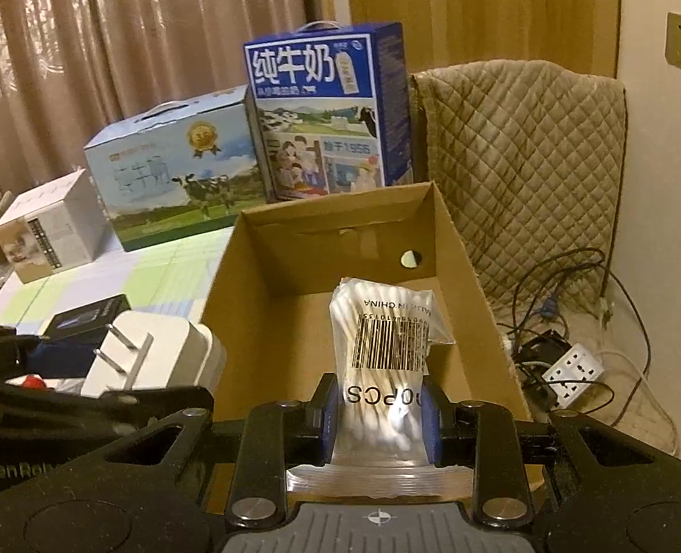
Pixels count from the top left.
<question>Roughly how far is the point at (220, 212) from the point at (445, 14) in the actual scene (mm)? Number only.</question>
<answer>497</answer>
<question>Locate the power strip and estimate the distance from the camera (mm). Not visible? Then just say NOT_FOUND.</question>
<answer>(574, 371), 656 millimetres</answer>
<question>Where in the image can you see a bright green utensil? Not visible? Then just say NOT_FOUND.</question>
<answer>NOT_FOUND</answer>
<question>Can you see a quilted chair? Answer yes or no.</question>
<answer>yes</answer>
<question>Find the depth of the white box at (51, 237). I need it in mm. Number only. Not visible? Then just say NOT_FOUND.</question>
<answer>646</answer>
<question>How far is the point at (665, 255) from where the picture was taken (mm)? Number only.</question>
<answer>615</answer>
